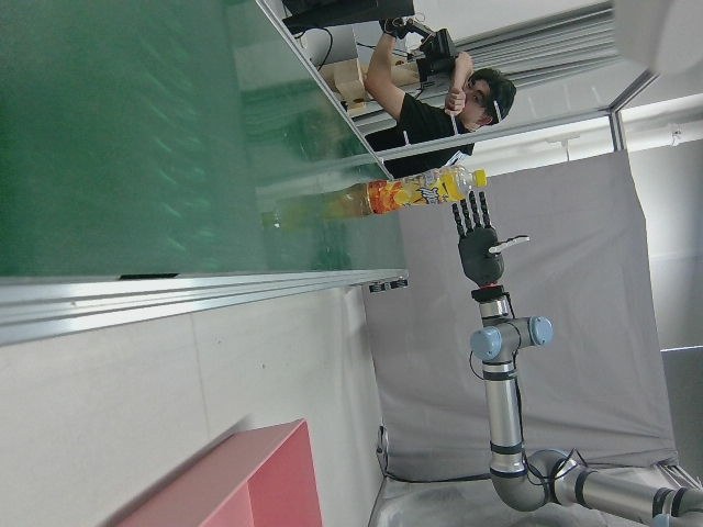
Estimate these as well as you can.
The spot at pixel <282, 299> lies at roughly 38.9 inches from the camera.
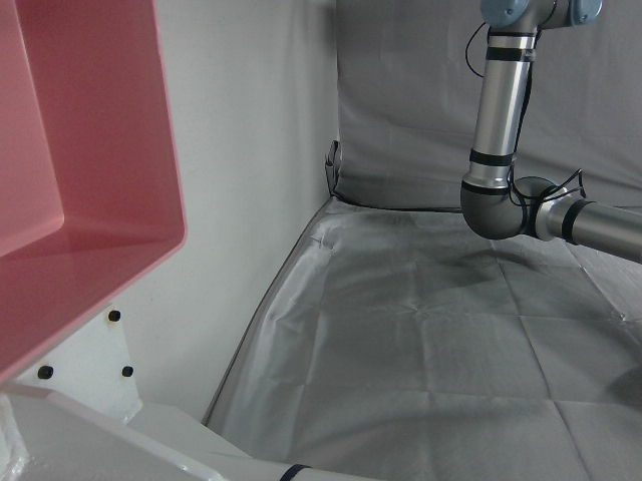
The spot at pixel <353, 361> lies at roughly 28.8 inches from the camera.
